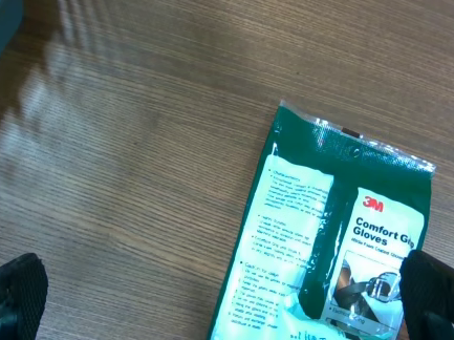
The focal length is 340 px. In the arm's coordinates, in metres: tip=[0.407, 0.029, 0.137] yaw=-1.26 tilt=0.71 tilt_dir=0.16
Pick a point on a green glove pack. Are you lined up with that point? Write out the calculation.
Green glove pack: pixel (333, 228)
Going straight down, the gripper lands at: (195, 250)
Error right in the image ≈ 0.096 m
Error up in the image ≈ 0.017 m
Image right, in the arm's axes = (cos(yaw), sin(yaw)) = (cos(-1.26), sin(-1.26)) = (0.306, -0.952)
Image up, in the arm's axes = (-sin(yaw), cos(yaw)) = (0.952, 0.306)
Move = error right * image right + error up * image up = 0.096 * (0.306, -0.952) + 0.017 * (0.952, 0.306) = (0.046, -0.086) m
Target = tip + move = (0.407, 0.029) + (0.046, -0.086) = (0.453, -0.057) m
Length of the move = sqrt(0.046^2 + (-0.086)^2) = 0.098 m
Lined up (within 0.02 m)? 0.098 >= 0.02, so no
